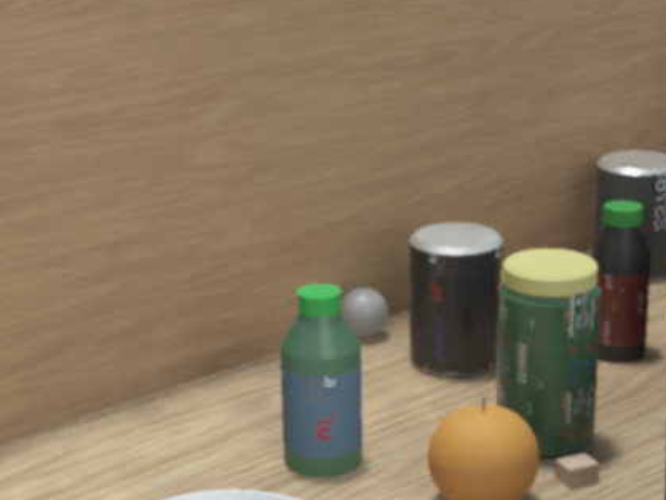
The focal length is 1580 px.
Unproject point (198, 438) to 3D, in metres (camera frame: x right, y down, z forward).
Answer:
(-0.100, 0.140, 1.170)

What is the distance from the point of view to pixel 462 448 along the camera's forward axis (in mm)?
1024

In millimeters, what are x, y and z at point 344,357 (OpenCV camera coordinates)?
(8, 73, 1083)

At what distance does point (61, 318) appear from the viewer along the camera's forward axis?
1177 mm

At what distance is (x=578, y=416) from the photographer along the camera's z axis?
1117 millimetres

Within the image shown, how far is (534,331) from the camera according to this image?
1.09 metres

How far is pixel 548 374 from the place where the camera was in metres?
1.10

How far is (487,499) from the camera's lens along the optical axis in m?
1.03

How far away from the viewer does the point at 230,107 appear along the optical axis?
4.056ft

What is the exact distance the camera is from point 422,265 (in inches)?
49.17

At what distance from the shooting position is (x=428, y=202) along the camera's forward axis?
4.611 ft
